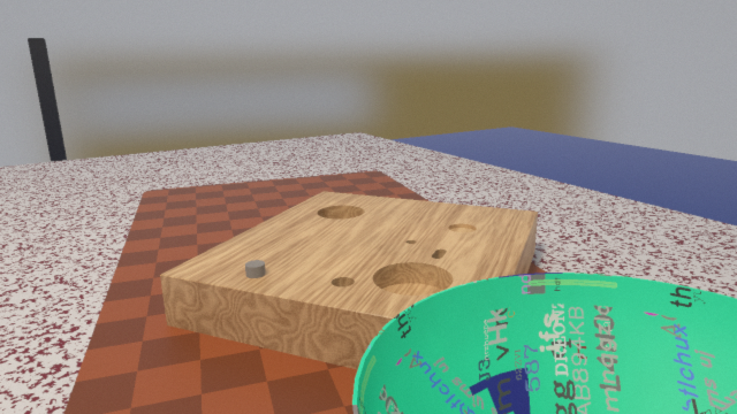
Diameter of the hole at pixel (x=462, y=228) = 2.0 centimetres
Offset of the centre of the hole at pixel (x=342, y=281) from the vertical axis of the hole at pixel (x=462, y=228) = 12.3 centimetres
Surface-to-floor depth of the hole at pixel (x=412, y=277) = 1.4 centimetres
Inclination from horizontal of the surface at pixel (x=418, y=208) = 0°
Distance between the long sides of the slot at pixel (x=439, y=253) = 0.7 centimetres
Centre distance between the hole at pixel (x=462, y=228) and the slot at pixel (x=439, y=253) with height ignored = 5.5 centimetres
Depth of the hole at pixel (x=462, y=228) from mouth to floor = 0.3 centimetres
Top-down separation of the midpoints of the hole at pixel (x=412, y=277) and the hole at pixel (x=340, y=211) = 14.0 centimetres
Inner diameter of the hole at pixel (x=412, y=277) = 4.6 centimetres
